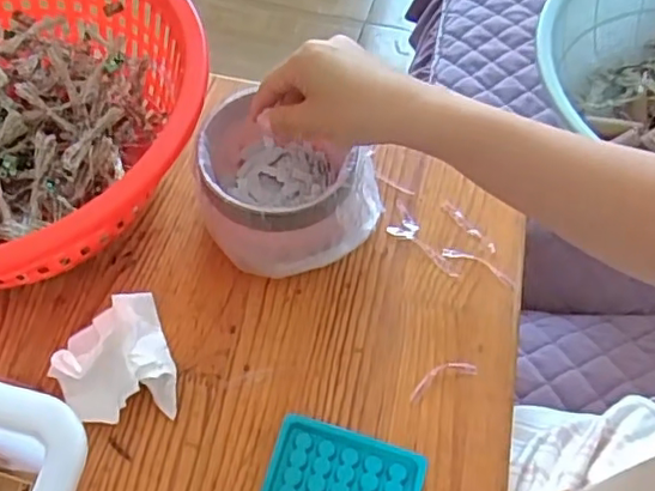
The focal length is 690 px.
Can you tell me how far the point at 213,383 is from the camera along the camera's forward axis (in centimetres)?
48.1

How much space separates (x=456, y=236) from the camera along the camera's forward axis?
54.9 cm

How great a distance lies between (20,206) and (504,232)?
380mm

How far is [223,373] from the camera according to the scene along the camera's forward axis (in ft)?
1.594

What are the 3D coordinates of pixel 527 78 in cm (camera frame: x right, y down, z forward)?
(21.4, -18.1, 75.1)

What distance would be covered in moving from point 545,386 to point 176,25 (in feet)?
1.408

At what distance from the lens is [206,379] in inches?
19.01

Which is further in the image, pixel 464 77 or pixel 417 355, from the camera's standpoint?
pixel 464 77

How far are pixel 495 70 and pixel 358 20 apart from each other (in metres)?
0.764

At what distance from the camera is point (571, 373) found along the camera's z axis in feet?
2.026

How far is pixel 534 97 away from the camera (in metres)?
0.735

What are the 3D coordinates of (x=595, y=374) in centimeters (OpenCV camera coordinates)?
(22.7, 10.8, 61.4)

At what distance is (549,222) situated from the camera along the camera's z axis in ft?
1.397

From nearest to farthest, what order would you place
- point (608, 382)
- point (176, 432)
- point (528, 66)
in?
point (176, 432)
point (608, 382)
point (528, 66)

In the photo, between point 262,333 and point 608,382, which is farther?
point 608,382

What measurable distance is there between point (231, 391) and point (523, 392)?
0.271 metres

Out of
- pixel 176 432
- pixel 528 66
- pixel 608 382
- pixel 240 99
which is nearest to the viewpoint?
pixel 176 432

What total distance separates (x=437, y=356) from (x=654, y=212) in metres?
0.174

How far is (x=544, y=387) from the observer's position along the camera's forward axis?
61.2 centimetres

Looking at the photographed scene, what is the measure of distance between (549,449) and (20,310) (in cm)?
39.3

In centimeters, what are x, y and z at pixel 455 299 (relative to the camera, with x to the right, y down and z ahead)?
(9.4, 3.9, 52.1)

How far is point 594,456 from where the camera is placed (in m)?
0.490

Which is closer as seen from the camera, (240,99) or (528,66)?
(240,99)
